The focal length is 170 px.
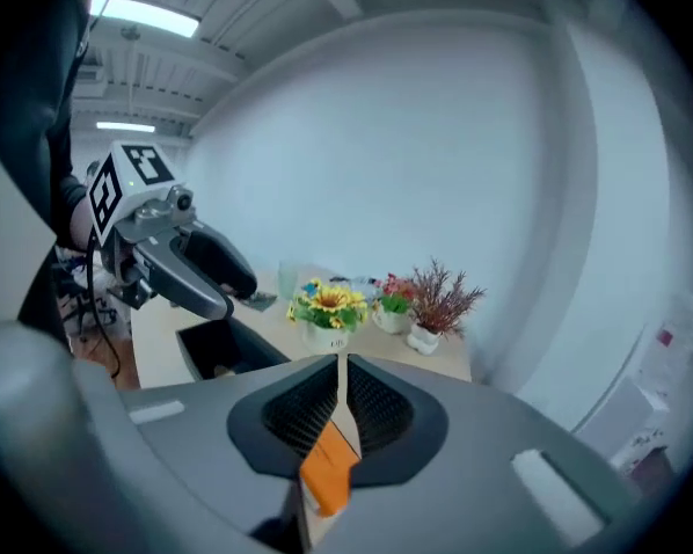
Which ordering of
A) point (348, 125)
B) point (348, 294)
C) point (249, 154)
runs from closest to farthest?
point (348, 294) → point (348, 125) → point (249, 154)

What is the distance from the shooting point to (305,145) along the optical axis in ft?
3.497

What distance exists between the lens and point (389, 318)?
576mm

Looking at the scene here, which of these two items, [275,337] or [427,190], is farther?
[427,190]

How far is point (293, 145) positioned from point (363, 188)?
73.7 cm

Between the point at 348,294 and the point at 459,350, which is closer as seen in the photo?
the point at 348,294

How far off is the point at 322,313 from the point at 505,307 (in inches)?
34.16

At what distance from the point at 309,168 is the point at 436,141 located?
32.29 inches

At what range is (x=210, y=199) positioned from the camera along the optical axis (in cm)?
202.4

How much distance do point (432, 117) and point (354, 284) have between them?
3.128ft

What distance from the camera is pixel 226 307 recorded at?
4.75 inches

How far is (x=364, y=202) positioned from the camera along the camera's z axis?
3.094 ft

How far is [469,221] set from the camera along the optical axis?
0.692 metres

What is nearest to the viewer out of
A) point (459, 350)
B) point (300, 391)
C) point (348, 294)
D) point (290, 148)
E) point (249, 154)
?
point (300, 391)

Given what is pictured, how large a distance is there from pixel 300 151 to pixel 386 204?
0.804 meters

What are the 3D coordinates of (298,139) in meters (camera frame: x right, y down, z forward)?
(-0.366, -1.038, 1.087)

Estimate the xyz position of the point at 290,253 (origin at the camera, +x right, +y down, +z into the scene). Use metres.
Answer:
(-0.444, -0.186, 1.334)

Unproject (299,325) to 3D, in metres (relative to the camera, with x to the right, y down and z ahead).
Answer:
(-0.148, 0.153, 0.536)

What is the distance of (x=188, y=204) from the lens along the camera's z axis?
153 millimetres

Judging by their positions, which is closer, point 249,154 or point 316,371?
point 316,371

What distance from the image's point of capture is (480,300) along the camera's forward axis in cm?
72.7

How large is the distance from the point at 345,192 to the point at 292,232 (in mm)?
528

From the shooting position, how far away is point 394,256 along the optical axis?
36.17 inches
